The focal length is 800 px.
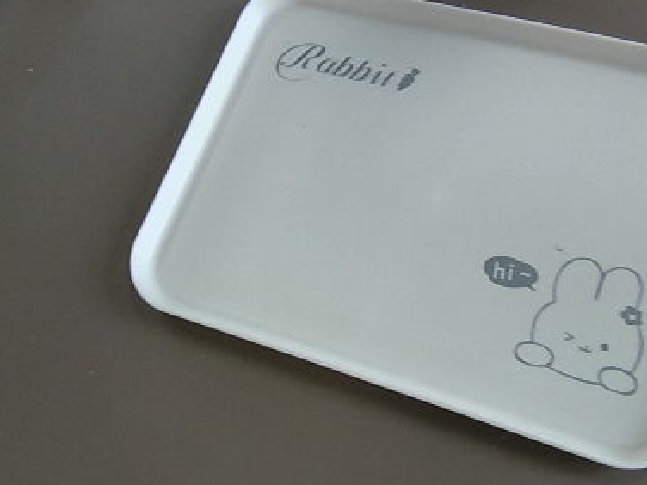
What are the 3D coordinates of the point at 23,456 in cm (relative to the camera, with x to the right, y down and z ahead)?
(-16.2, 11.6, 43.6)

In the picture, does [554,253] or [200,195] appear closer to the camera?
[554,253]

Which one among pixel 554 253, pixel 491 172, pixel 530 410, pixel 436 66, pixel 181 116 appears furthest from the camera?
pixel 181 116

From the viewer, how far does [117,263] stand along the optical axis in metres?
0.467

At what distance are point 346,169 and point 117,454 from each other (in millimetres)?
198

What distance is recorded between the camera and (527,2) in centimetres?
46.2

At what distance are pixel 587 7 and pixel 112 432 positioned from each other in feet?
1.158

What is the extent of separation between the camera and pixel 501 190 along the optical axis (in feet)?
1.386

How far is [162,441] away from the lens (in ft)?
1.375

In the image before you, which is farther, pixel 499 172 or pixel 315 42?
pixel 315 42

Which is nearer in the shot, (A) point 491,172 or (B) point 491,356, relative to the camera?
(B) point 491,356

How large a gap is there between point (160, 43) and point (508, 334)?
0.290 meters

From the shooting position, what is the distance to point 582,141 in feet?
1.380

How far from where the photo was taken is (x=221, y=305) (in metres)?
0.439

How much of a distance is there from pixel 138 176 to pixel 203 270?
79mm

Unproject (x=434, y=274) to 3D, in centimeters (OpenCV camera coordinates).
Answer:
(5.8, 1.7, 41.4)

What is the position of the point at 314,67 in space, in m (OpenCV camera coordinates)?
(-0.005, -0.104, 0.482)

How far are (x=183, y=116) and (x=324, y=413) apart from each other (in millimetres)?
206

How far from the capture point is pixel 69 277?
47.2cm

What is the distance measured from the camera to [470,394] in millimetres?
386

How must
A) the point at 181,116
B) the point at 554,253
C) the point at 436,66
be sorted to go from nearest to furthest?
1. the point at 554,253
2. the point at 436,66
3. the point at 181,116

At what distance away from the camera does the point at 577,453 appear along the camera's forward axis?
13.86 inches
